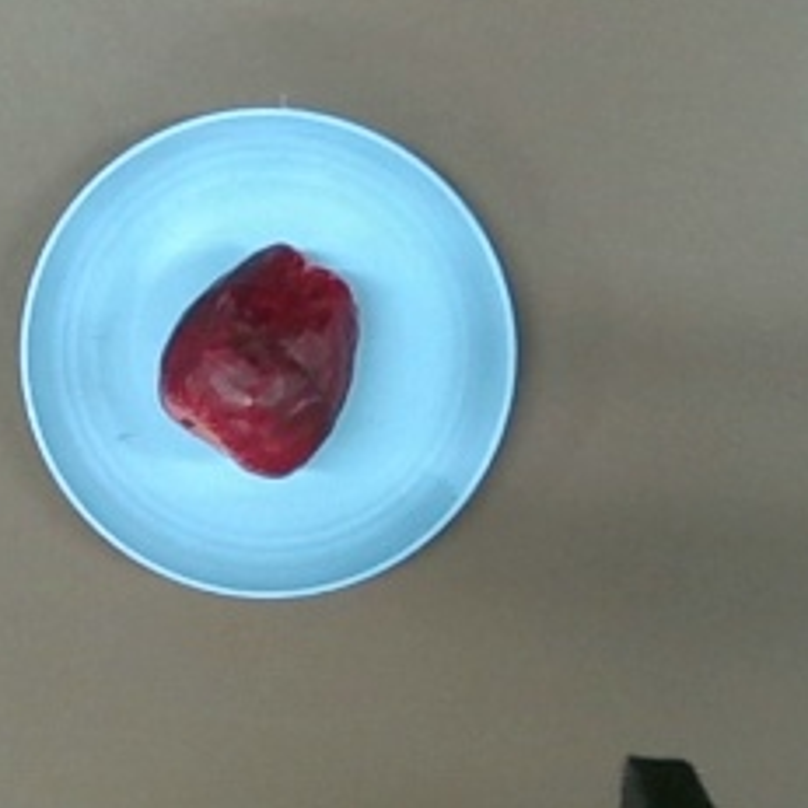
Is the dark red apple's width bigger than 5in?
No.
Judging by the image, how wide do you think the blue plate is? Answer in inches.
~7.8in.
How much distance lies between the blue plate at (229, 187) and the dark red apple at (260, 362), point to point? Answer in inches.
~4.5in.
